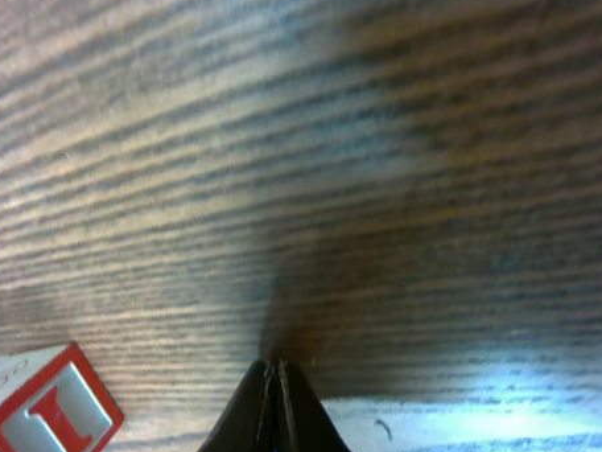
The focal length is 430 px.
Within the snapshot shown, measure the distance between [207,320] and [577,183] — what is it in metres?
0.07

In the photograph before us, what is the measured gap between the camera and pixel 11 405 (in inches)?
3.83

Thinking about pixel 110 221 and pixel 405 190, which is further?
pixel 110 221

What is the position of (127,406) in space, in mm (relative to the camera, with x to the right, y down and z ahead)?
(-51, 53, 121)

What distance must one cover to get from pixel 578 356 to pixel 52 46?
111 millimetres

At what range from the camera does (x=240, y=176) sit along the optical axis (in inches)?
3.13

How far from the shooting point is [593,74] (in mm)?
58

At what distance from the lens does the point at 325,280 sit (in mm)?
84

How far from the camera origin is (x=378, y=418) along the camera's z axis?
9.4 centimetres

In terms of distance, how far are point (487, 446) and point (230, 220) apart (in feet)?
0.23

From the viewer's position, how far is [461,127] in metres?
0.07

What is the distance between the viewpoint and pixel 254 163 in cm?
7.7

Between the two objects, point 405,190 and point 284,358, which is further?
point 284,358

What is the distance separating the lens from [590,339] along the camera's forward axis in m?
0.07

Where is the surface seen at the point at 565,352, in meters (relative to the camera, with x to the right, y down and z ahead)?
(0.045, 0.022, 0.075)

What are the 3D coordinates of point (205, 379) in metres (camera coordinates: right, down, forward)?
(-0.024, 0.039, 0.106)

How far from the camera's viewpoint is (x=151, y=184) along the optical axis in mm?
86

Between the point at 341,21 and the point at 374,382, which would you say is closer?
the point at 341,21

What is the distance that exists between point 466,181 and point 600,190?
1.8 centimetres

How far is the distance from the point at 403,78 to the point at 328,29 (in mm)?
14
